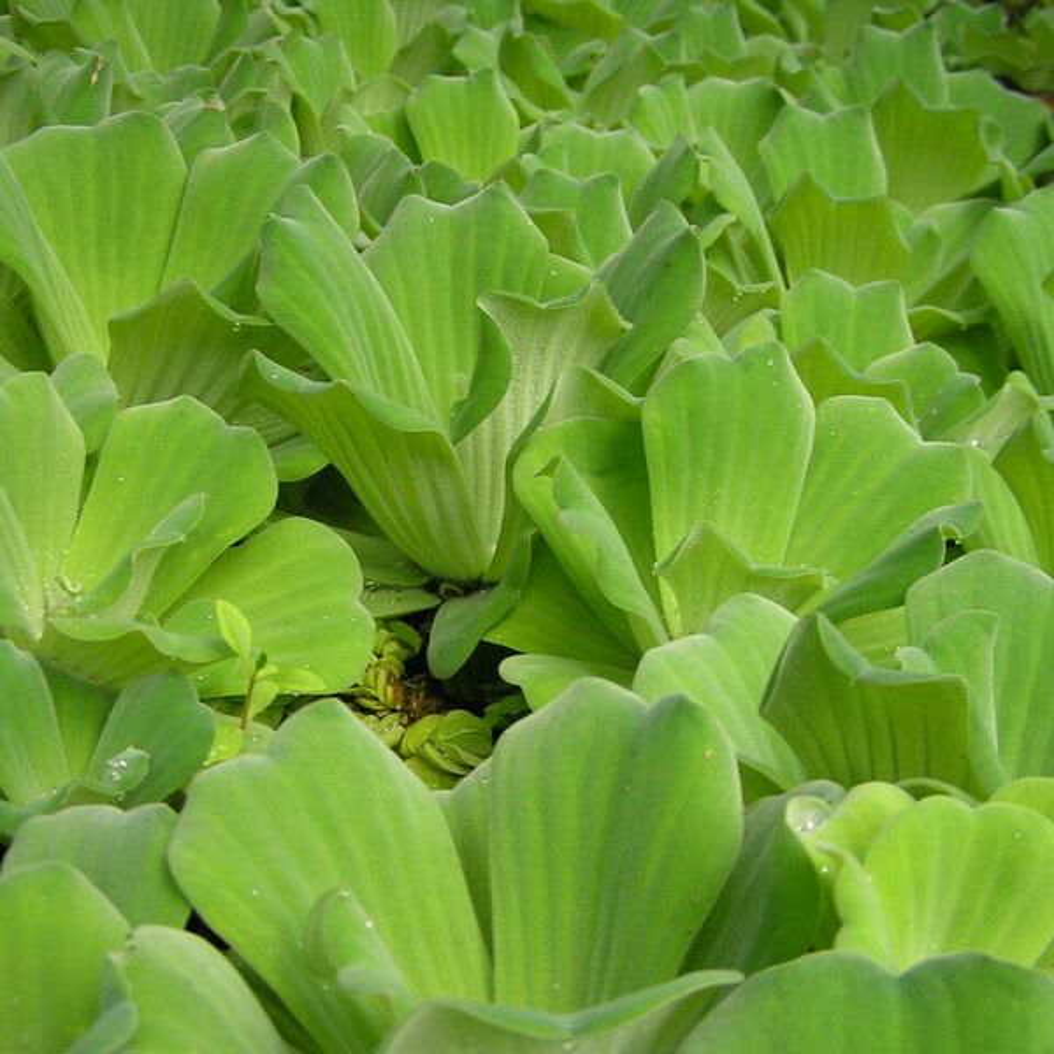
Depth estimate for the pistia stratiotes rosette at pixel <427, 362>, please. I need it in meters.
0.86 m.
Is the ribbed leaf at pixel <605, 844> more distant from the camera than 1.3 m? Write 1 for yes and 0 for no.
0
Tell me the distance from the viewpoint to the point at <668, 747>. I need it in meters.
0.63 m.
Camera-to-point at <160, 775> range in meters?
0.68 m.
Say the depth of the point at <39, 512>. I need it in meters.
0.77 m.
